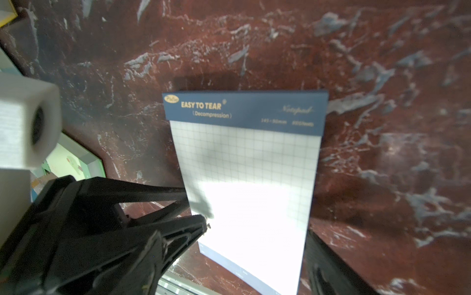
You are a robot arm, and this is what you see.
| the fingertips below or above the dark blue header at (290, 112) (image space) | below |
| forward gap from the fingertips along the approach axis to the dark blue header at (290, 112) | 0.009 m |
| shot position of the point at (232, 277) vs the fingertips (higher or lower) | lower |
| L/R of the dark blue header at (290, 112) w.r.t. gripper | right |
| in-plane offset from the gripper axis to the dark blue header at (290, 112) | right by 0.025 m, then up by 0.067 m |
